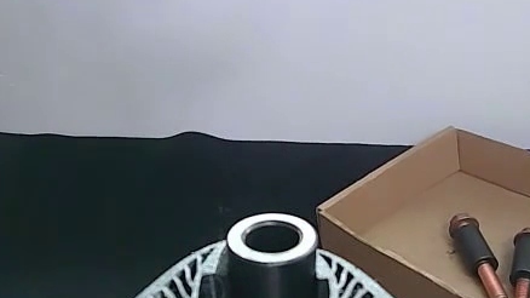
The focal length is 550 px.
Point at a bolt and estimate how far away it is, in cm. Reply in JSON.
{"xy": [472, 245], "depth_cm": 36.1}
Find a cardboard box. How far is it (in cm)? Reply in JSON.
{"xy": [389, 221], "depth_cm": 42.3}
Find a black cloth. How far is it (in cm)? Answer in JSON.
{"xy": [36, 233], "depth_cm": 49.6}
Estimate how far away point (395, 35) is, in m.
0.471
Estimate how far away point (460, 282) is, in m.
0.356
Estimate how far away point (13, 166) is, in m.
0.607
